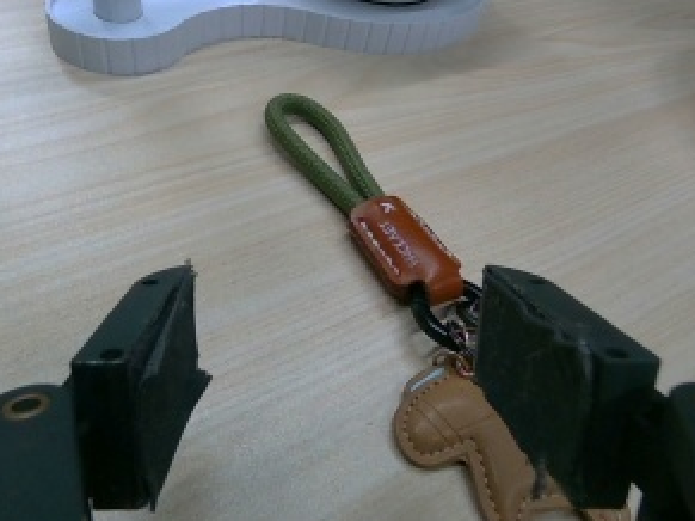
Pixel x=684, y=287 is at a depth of 19 centimeters.
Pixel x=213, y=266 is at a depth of 15 centimeters.
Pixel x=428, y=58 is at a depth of 27 centimeters.
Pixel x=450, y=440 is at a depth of 13 centimeters.
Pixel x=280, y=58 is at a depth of 24 centimeters.
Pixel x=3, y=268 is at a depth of 13 centimeters.
